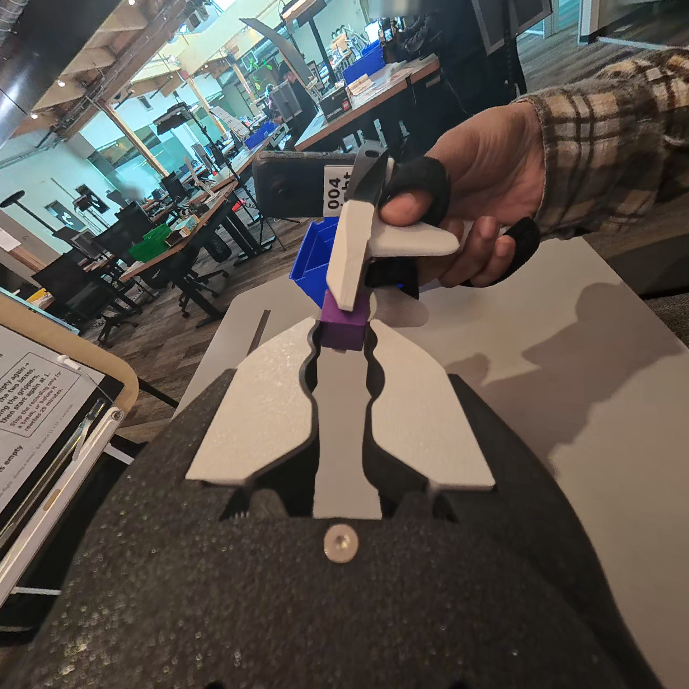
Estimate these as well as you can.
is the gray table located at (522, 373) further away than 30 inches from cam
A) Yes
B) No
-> B
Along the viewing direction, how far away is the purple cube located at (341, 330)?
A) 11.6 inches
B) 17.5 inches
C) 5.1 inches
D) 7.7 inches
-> C
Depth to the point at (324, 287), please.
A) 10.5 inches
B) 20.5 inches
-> B
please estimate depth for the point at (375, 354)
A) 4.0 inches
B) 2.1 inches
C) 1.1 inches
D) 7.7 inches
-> A
